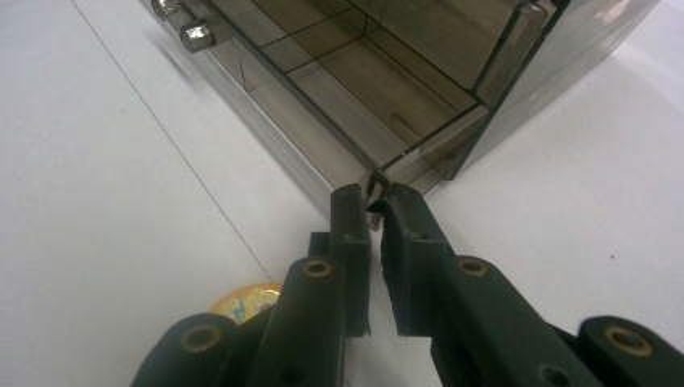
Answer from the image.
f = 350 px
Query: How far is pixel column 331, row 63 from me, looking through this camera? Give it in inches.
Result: About 6.4 inches
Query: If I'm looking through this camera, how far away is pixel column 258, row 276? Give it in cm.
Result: About 11.1 centimetres
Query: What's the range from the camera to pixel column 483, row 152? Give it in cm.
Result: About 13.2 centimetres
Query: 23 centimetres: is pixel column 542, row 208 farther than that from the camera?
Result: No
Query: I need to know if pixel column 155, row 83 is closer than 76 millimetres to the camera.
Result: No
